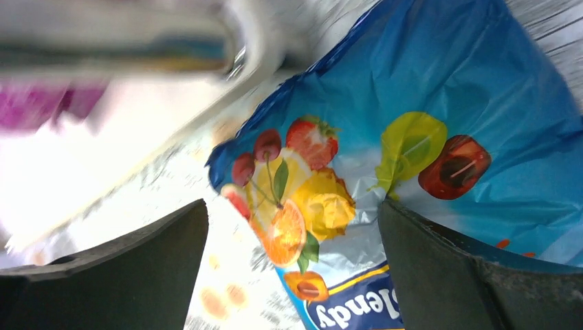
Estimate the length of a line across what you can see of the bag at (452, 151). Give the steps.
True span ≈ 14.6 cm
Edge pixels: (277, 269), (562, 79)
Span in the image = √((562 − 277)² + (269 − 79)²) = 343 px
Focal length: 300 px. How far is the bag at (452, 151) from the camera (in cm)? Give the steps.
Depth = focal length × true span / span in the image = 300 × 14.6 / 343 = 12.8 cm
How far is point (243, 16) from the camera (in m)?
0.116
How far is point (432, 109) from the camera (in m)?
0.122
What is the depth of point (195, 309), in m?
0.316
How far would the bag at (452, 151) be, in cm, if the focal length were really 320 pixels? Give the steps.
Depth = focal length × true span / span in the image = 320 × 14.6 / 343 = 13.6 cm
